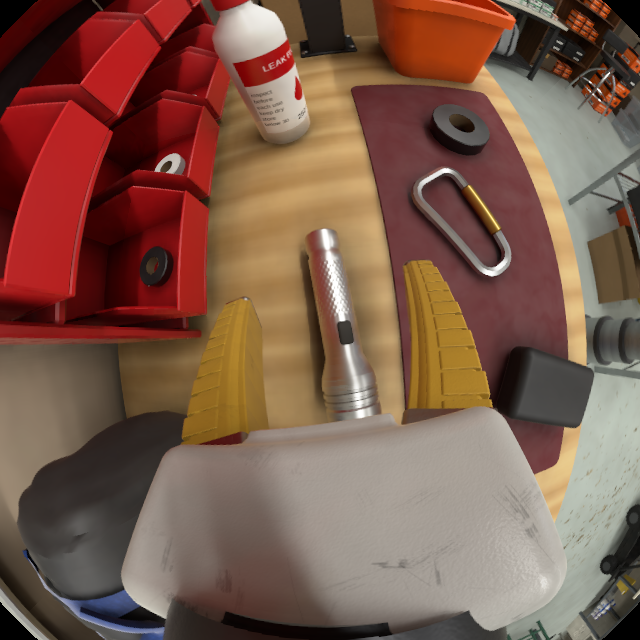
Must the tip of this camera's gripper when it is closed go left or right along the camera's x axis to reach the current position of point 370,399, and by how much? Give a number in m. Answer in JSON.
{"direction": "right", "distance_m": 0.032}

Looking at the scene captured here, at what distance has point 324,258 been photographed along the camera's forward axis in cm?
19.9

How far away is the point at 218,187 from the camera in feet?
0.828

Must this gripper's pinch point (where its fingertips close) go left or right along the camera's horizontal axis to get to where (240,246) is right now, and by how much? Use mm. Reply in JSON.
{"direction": "left", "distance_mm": 86}

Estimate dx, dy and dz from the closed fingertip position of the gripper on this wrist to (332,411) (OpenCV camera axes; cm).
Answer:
(0.4, 8.3, 1.8)

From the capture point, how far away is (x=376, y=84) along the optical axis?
0.234 m

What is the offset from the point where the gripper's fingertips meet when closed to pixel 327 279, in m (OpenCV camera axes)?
(0.000, -0.017, 0.030)

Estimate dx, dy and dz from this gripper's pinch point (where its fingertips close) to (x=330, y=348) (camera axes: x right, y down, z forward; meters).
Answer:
(0.002, 0.036, 0.026)

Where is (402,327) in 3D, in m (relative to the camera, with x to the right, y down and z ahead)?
(0.071, 0.006, 0.214)

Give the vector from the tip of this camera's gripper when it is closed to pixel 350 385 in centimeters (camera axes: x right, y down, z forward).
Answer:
(1.6, 6.1, 1.2)

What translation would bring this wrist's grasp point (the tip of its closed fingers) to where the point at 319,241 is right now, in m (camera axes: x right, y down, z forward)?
(-0.006, -0.049, 0.034)

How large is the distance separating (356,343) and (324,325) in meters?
0.028

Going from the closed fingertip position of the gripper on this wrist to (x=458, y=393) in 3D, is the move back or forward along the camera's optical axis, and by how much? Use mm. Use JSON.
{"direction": "back", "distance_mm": 108}

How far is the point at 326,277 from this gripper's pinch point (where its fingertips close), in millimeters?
35

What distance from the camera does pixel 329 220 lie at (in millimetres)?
232

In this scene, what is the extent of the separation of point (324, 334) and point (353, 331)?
0.022m

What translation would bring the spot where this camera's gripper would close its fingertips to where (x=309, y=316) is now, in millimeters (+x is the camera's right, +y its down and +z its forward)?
(-15, 11, 62)

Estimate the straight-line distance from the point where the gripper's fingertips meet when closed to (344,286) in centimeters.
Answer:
3.7

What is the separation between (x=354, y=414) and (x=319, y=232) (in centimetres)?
14.5

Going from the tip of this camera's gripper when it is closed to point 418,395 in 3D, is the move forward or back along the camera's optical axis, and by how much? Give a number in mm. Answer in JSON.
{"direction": "back", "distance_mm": 101}
